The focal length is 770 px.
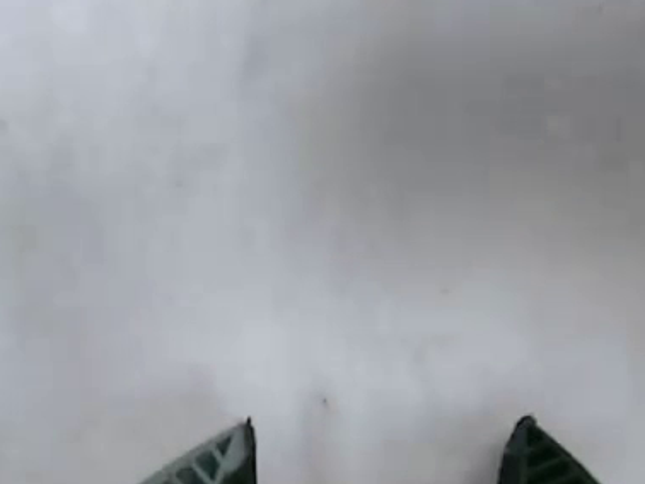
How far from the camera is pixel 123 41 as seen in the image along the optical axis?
184 millimetres

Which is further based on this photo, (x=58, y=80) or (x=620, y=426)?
(x=58, y=80)

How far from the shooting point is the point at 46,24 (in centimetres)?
19.2

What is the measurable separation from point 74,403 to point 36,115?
71mm

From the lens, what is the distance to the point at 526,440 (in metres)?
0.113

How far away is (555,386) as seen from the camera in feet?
0.464

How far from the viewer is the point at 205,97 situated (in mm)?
175

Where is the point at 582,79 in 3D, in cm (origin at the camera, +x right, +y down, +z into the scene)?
(4.9, -3.0, 15.0)

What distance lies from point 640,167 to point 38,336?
0.439ft

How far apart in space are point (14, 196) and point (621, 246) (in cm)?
13.7

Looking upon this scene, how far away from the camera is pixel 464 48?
159 mm

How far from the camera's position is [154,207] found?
0.572 ft

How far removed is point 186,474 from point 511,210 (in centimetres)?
7.8

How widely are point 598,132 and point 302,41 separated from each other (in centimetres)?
6.4

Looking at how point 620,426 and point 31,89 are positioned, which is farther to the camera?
point 31,89

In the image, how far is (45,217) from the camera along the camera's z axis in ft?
0.600

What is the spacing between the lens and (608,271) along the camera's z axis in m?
0.143

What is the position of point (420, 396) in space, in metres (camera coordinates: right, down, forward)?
(0.019, 0.030, 0.149)

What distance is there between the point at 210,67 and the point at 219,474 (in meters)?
0.097

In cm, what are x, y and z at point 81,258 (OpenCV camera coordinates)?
(-5.6, 0.4, 17.8)
